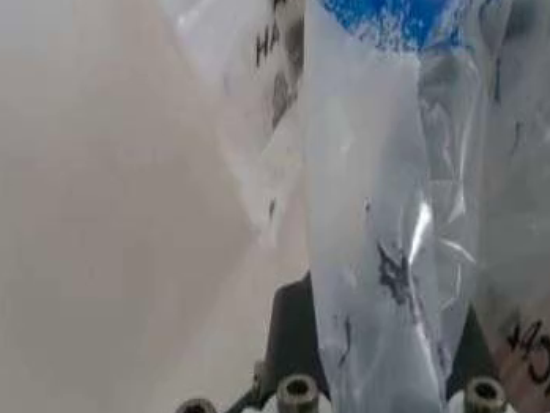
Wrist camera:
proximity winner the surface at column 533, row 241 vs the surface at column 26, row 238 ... The surface at column 533, row 241
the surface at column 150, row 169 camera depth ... 45.5 centimeters
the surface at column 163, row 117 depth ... 44.5 centimeters
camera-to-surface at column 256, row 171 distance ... 43.0 centimeters
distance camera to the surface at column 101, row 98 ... 42.0 centimeters
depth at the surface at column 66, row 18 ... 39.3 centimeters
